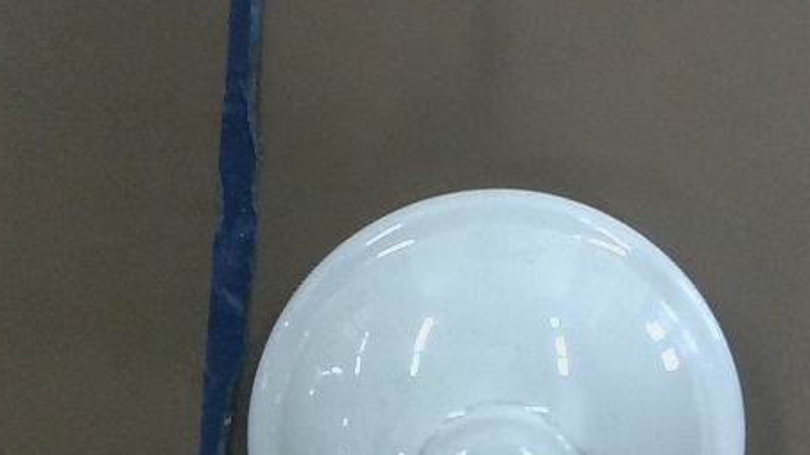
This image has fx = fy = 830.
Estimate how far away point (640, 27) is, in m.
0.191
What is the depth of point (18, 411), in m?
0.190
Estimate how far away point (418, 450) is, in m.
0.173
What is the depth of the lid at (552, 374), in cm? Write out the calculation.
True span ≈ 10.3 cm
Edge pixels: (257, 374), (735, 374)
Span in the image = 735 - 257 = 478 px
Distance from the camera = focal length * true span / span in the image = 830 * 10.3 / 478 = 17.9 cm
